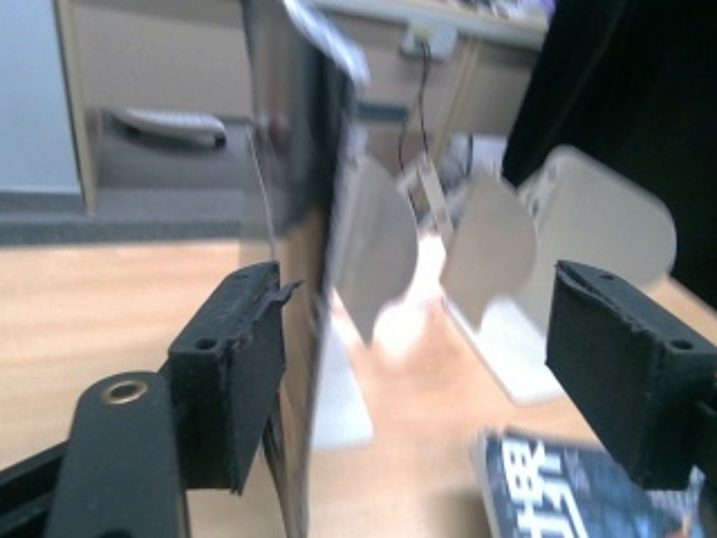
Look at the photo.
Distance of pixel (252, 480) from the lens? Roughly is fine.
0.3 m
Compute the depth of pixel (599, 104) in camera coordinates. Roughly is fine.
1.5 m
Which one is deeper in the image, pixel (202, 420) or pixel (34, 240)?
pixel (34, 240)
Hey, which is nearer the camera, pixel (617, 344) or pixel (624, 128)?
pixel (617, 344)
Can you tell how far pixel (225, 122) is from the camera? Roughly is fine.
2.1 m
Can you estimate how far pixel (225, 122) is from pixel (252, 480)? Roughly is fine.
2.0 m
